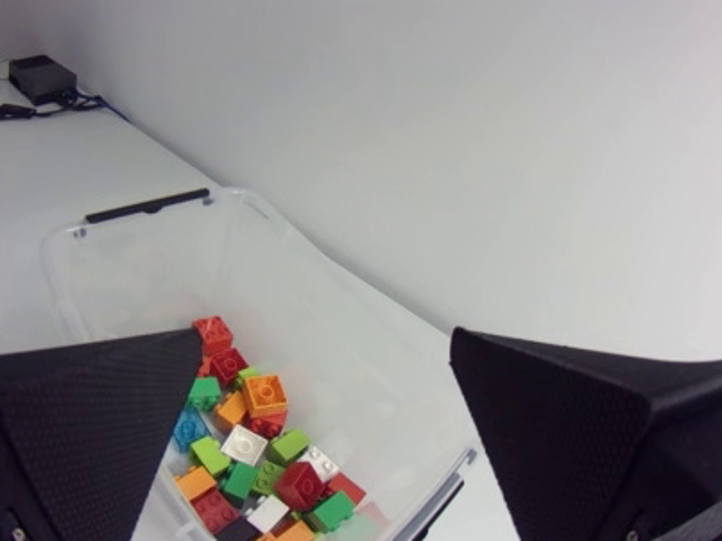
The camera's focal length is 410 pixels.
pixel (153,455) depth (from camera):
7.3 centimeters
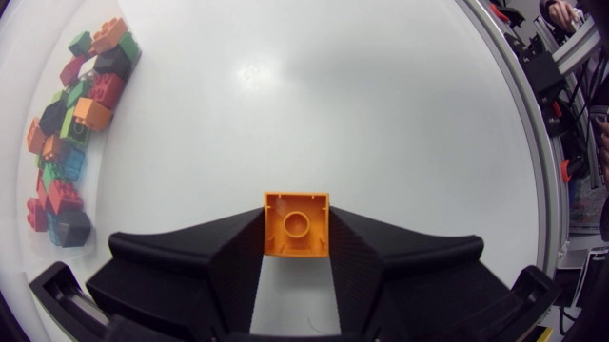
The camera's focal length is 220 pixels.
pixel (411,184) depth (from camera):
14.4 centimeters
